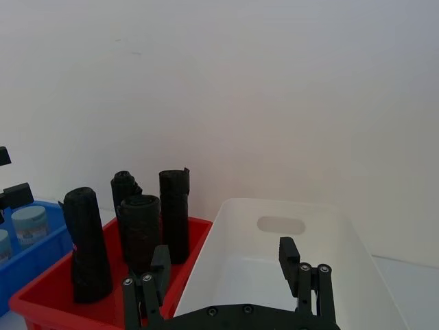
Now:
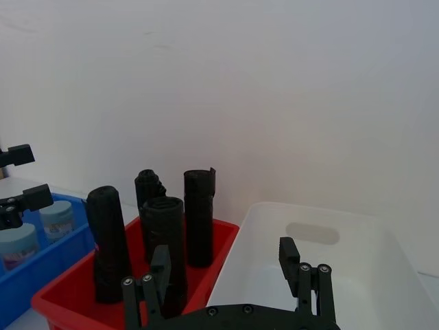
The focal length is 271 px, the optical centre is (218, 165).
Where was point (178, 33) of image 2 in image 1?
[150, 39]
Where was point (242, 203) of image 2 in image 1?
[216, 200]
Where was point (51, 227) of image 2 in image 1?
[24, 232]
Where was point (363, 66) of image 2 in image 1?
[321, 71]
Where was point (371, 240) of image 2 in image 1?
[332, 228]
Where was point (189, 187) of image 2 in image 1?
[164, 186]
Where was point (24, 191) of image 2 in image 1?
[4, 190]
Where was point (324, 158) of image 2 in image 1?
[289, 155]
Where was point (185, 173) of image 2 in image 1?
[160, 173]
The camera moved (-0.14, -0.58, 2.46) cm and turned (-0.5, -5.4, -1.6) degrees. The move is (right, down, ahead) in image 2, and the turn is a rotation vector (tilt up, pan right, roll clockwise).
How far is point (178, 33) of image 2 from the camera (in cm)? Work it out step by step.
In image 1: (150, 39)
Lens distortion: small
With the camera's turn undone = (150, 39) rotated by (0.5, 5.4, 1.6) degrees = (180, 37)
Shift in y = 37 - 33 = 4 px, too small to triangulate
Estimated depth: about 47.1 cm
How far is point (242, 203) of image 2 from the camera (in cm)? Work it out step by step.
In image 1: (216, 200)
Lens distortion: small
With the camera's turn undone = (216, 200) rotated by (0.5, 5.4, 1.6) degrees = (241, 198)
Shift in y = 198 - 203 = -5 px, too small to triangulate
Estimated depth: about 53.2 cm
